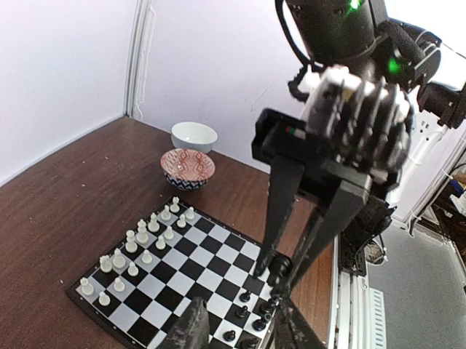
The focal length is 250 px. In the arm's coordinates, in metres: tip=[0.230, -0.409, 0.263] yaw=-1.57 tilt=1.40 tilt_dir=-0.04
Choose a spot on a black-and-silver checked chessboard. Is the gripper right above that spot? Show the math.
Black-and-silver checked chessboard: pixel (207, 262)
Where the gripper would land: below the image
Error right in the image ≈ 0.003 m
Error up in the image ≈ 0.192 m
Image right, in the arm's axes = (cos(yaw), sin(yaw)) = (cos(-1.57), sin(-1.57)) = (0.001, -1.000)
Image up, in the arm's axes = (-sin(yaw), cos(yaw)) = (1.000, 0.001)
Move = error right × image right + error up × image up = 0.003 × (0.001, -1.000) + 0.192 × (1.000, 0.001) = (0.192, -0.003) m
New position = tip + move = (0.230, -0.409) + (0.192, -0.003) = (0.422, -0.412) m
Length of the move = √(0.192² + (-0.003)²) = 0.192 m
Lined up (within 0.02 m)? 0.192 ≥ 0.02, so no
